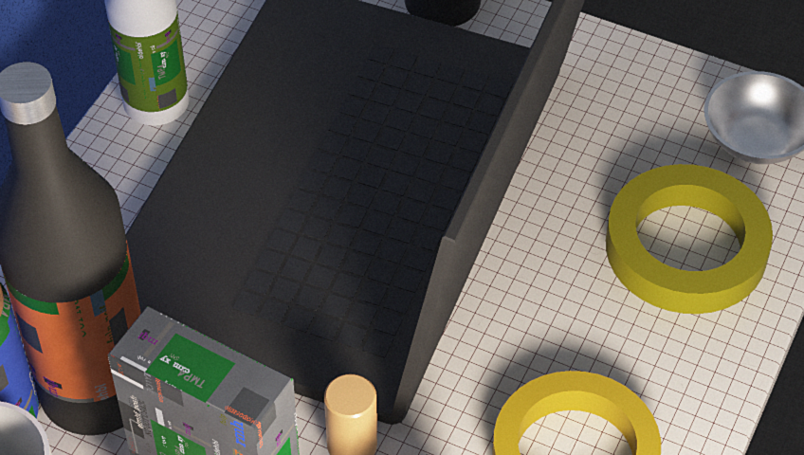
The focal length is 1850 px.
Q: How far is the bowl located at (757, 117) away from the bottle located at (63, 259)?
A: 56 centimeters
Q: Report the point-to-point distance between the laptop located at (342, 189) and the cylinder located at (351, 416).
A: 22 centimeters
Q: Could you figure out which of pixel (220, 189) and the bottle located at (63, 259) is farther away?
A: pixel (220, 189)
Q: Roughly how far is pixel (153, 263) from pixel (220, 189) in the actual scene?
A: 8 centimeters
